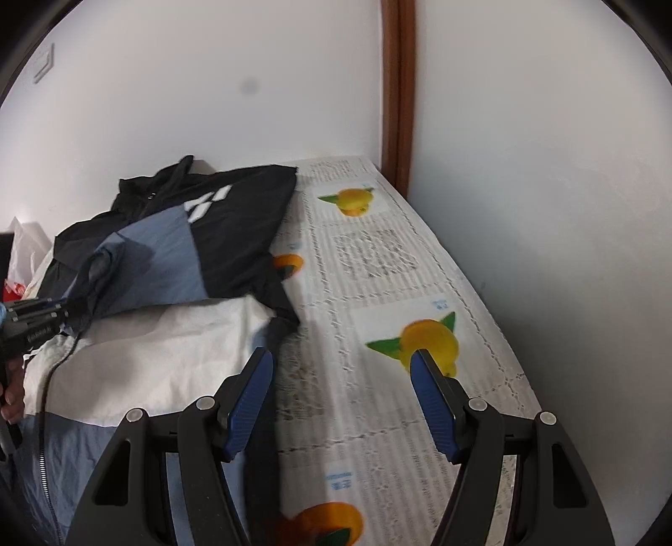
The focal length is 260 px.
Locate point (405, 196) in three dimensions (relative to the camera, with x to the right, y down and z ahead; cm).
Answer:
(13.8, -20.4, 52.9)

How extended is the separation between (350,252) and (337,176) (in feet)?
0.68

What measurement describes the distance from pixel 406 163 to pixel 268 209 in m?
0.33

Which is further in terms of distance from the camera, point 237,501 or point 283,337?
point 283,337

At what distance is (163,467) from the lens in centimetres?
6.1

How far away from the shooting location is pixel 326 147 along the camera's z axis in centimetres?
48.9

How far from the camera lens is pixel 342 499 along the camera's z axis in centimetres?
12.6

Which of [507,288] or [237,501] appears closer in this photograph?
[237,501]

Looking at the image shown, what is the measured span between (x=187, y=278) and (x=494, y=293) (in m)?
0.37

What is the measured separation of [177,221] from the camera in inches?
11.86

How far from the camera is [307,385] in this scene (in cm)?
18.1

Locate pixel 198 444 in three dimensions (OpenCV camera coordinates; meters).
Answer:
(-0.044, 0.047, 0.061)

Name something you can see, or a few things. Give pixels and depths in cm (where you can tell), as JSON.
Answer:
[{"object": "jacket", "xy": [235, 235], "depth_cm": 26.0}, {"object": "brown wooden strip", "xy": [393, 84], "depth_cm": 37.3}, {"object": "white bag", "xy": [25, 239]}, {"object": "fruit-print tablecloth", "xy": [378, 260], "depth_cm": 27.1}]

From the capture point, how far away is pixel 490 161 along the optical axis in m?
0.26

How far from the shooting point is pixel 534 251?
0.23 metres

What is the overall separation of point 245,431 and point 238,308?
0.483 feet

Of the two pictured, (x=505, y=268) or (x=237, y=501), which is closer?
(x=237, y=501)

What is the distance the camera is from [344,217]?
0.33m
